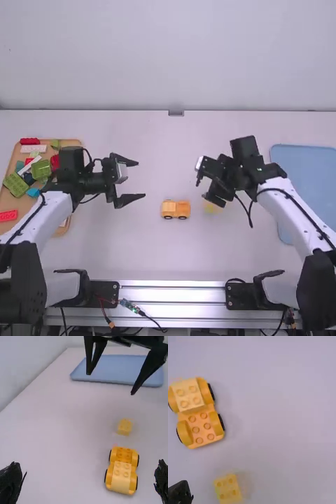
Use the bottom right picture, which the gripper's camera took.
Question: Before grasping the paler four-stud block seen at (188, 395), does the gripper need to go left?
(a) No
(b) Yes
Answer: (b)

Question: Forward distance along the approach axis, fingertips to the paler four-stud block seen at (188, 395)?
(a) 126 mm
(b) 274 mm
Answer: (a)

